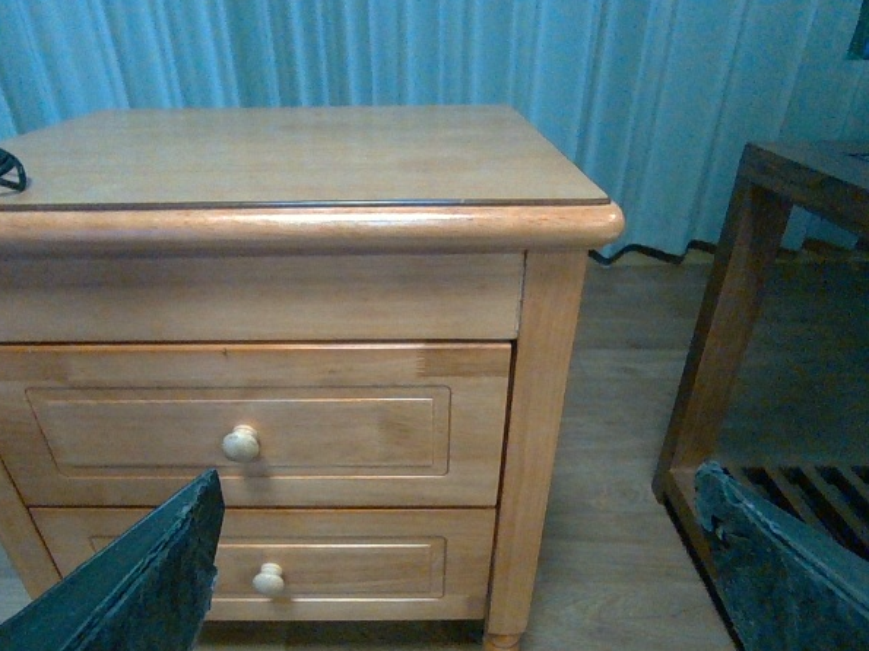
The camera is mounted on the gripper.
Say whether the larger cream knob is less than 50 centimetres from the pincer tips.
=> yes
